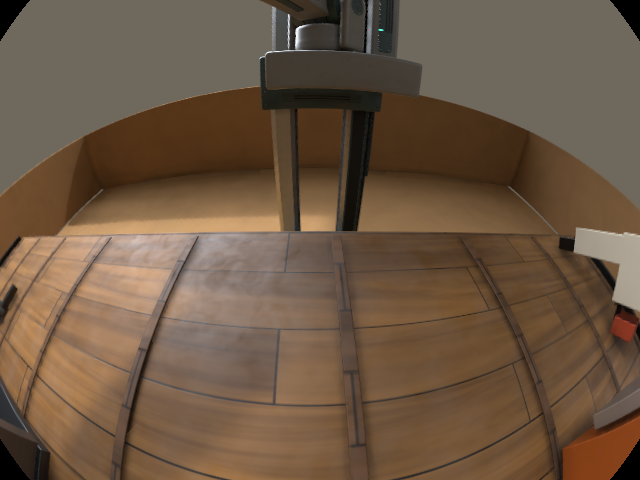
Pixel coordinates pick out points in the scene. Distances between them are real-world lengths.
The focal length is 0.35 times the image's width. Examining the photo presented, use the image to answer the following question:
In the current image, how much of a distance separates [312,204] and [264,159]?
3.028 feet

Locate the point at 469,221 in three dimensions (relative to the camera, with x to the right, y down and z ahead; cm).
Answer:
(130.0, -16.1, 167.5)

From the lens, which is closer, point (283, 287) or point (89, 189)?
point (283, 287)

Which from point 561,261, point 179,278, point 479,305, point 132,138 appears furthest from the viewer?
point 132,138

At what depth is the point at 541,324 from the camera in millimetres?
198

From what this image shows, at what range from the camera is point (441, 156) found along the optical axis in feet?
7.347

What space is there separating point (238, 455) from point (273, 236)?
285mm

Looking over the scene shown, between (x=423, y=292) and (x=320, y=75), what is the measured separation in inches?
17.86

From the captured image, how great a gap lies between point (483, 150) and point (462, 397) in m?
3.010

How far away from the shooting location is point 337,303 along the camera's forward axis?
0.798 ft

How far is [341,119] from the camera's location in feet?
6.600

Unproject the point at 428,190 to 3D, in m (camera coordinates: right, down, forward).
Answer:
(1.090, -0.497, 2.066)

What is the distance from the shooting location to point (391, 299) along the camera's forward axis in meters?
0.252

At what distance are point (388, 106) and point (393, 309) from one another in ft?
7.415

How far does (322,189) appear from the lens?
1.976 m

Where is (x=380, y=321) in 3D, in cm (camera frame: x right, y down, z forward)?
(6.6, 8.8, 22.9)

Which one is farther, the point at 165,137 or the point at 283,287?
the point at 165,137

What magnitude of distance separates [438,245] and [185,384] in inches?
15.06

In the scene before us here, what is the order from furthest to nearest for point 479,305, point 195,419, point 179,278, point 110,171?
point 110,171 > point 179,278 > point 479,305 > point 195,419

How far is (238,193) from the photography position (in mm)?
1918

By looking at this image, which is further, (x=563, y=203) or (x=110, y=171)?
(x=110, y=171)

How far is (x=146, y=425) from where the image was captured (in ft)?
0.386

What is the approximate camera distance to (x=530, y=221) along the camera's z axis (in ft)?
5.775
